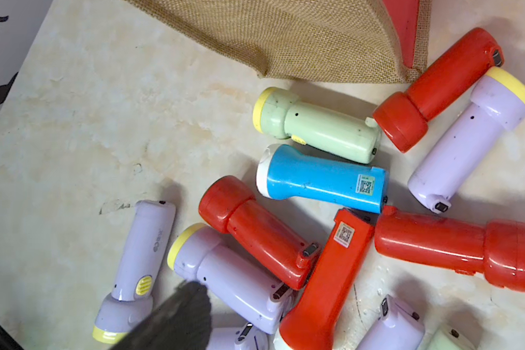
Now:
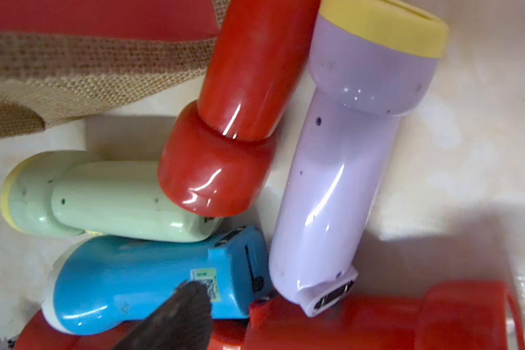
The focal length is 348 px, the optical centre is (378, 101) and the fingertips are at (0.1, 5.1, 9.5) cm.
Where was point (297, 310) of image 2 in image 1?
[420, 207]
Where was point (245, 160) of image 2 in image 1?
[421, 125]
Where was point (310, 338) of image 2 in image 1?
[417, 228]
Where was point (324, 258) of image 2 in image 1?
[449, 183]
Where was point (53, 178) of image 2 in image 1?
[291, 101]
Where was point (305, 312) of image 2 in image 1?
[427, 207]
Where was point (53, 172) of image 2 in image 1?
[291, 98]
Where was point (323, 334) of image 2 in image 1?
[425, 227]
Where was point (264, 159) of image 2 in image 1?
[424, 130]
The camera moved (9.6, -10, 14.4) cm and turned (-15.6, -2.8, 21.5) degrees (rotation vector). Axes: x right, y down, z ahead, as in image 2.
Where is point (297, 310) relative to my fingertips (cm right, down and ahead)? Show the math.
Match in image 1: (420, 207)
Lens distortion: small
Corrected for the turn = (420, 207) rotated by (15.6, 2.8, -21.5) degrees = (453, 87)
Disparity in y = 87 - 310 = -223 px
Pixels from centre = 87 - 101 = -14 px
Depth = (focal length × move down - pixels from centre × move ahead) / disparity = (348 × (-10) - (-14) × 14.4) / (-223) = (-3480 - (-201.6)) / (-223) = -3278.4 / (-223) = 14.7 cm
Right of the camera ≈ -3.4 cm
Down from the camera ≈ 8.2 cm
From the fingertips = (right, down, depth) - fingertips = (-3.4, 8.2, 14.7) - (0.1, 5.1, 9.5) = (-3.5, 3.1, 5.2) cm
If I closed now, would that point be between the fingertips? no
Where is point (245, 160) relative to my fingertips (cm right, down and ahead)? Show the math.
Match in image 1: (421, 125)
Lens distortion: small
Corrected for the turn = (421, 125) rotated by (15.6, 2.8, -21.5) degrees = (427, 10)
Disparity in x = 427 - 245 = 182 px
Pixels from centre = 427 - 378 = 49 px
Depth = (focal length × move right - pixels from centre × move ahead) / disparity = (348 × 9.6 - 49 × 14.4) / 182 = (3340.8 - 705.6) / 182 = 2635.2 / 182 = 14.5 cm
Right of the camera ≈ -5.6 cm
Down from the camera ≈ 2.3 cm
From the fingertips = (right, down, depth) - fingertips = (-5.6, 2.3, 14.5) - (0.1, 5.1, 9.5) = (-5.7, -2.8, 5.0) cm
If I closed now, would that point be between the fingertips? no
